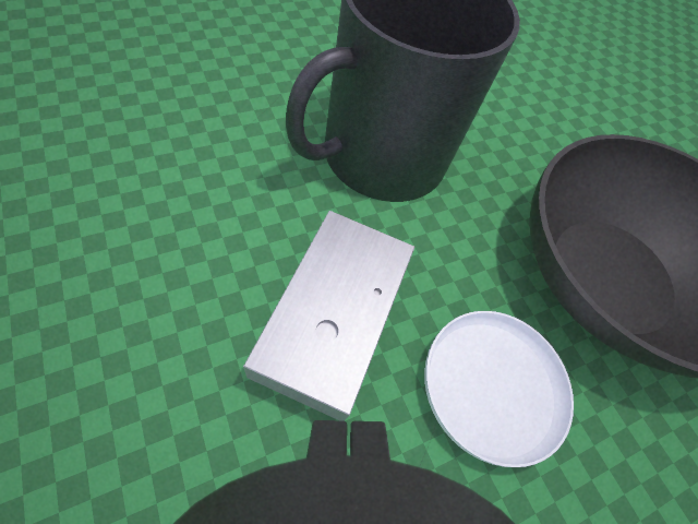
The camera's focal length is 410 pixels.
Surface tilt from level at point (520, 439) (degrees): 0
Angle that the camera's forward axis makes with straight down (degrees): 30
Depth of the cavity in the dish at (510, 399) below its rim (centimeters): 1.0
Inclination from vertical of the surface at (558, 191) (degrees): 41
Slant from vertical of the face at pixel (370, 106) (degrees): 0
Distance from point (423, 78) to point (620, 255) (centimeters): 19.3
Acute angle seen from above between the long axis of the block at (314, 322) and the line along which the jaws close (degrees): 69
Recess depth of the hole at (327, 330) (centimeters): 0.4
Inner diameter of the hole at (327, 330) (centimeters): 1.1
